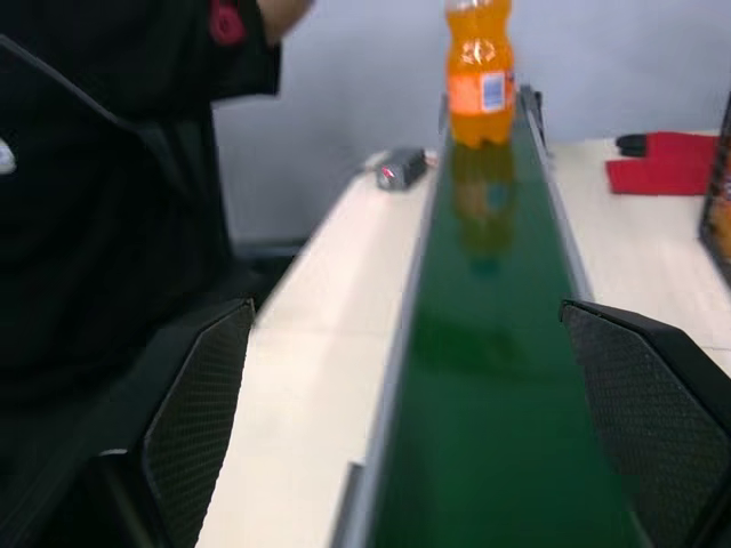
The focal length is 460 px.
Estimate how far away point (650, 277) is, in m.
0.338
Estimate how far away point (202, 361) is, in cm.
7.3
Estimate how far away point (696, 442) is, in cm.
6.1
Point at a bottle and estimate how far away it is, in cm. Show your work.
Location: (481, 79)
Opposite edges: (447, 74), (513, 74)
Apparent size = 513 − 447 = 66 px
Actual size ≈ 6.0 cm
Distance from the camera = focal length × actual size ÷ apparent size = 460 × 6.0 ÷ 66 = 41.8 cm
